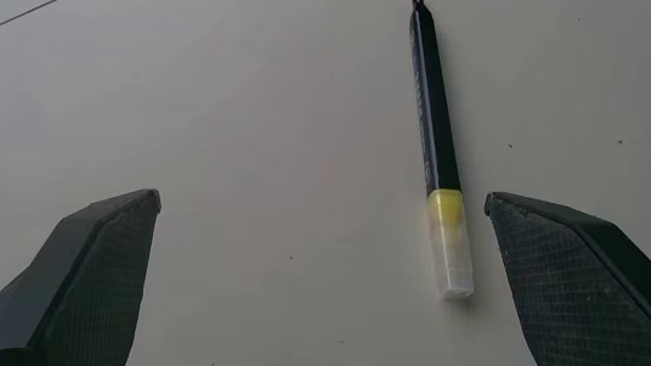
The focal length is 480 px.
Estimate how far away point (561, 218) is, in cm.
7.8
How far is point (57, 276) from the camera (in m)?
0.064
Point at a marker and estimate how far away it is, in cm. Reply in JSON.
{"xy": [442, 181], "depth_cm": 17.5}
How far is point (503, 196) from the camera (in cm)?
9.9
